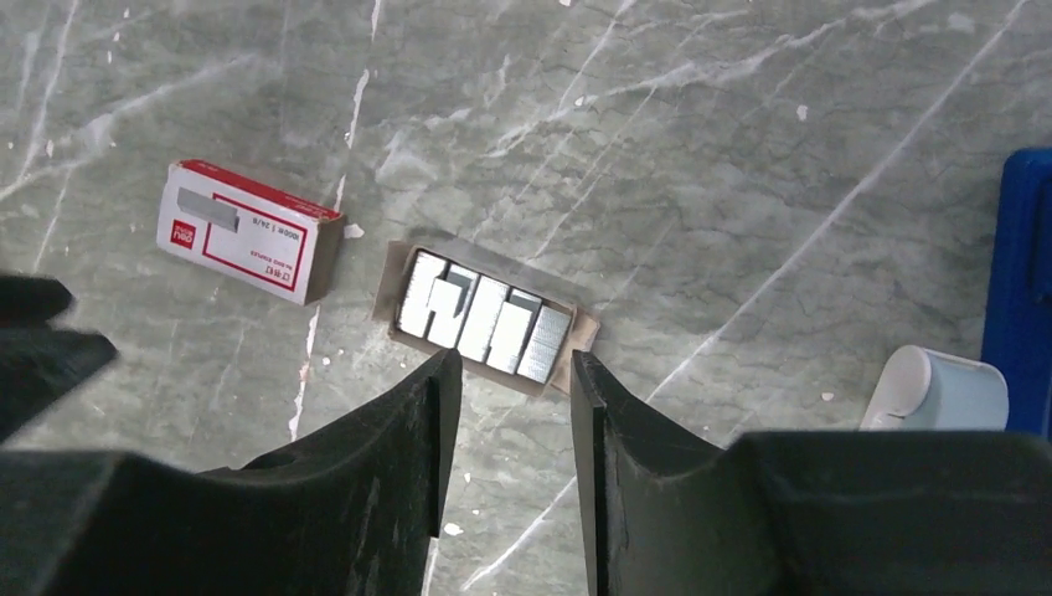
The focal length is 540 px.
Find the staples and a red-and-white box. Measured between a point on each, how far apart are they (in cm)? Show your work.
Staples: at (484, 317), depth ≈ 22.4 cm
Red-and-white box: at (248, 229), depth ≈ 21.3 cm
Gap across the image ≈ 10.0 cm
Depth gap = 22.4 - 21.3 = 1.1 cm
Straight-line distance = sqrt(gap across the image^2 + depth gap^2) = sqrt(10.0^2 + 1.1^2) = 10.1 cm
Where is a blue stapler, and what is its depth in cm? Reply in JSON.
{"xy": [1024, 286], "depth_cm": 18.4}
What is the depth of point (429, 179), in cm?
21.5
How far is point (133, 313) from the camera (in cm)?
24.9
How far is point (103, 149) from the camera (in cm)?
23.3
